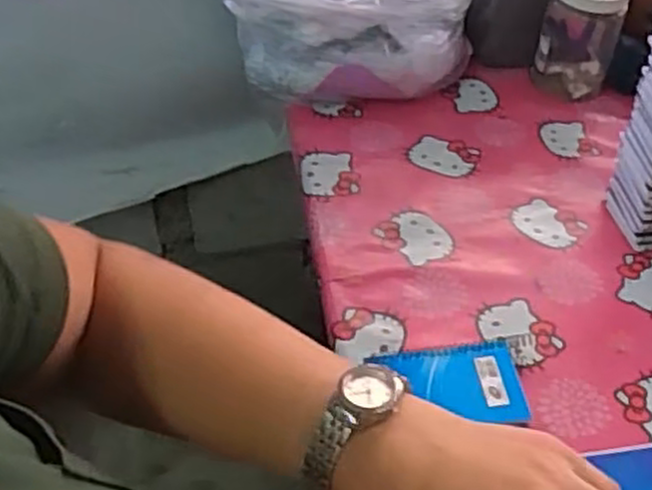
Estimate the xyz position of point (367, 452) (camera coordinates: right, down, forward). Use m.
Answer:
(0.019, 0.088, 0.324)

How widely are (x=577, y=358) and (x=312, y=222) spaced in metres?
0.32

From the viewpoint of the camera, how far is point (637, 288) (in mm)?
763

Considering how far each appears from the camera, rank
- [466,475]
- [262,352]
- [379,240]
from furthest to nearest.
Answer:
[379,240] → [262,352] → [466,475]

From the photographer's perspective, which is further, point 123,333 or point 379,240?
point 379,240

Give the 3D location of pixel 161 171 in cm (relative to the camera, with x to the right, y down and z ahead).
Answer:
(-24.2, -11.3, 119.1)

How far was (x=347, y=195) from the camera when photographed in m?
0.87

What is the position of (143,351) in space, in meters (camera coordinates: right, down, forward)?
(-0.090, 0.054, 0.400)

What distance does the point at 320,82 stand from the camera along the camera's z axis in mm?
963

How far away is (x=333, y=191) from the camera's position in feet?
2.87

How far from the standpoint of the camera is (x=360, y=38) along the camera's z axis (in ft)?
3.06

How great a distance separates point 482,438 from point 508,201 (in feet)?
1.88

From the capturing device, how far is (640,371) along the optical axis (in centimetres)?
69.6

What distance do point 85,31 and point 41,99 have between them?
11.9 centimetres

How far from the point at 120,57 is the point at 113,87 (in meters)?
0.05

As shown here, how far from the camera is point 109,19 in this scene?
1.05 meters

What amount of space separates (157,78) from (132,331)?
0.77 metres

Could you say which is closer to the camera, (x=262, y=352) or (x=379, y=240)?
(x=262, y=352)

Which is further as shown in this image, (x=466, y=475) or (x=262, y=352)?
(x=262, y=352)

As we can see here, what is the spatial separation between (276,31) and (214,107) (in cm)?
23.2

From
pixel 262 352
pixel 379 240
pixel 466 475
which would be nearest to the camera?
pixel 466 475

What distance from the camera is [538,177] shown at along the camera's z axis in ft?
2.93

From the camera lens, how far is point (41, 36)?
3.484 ft
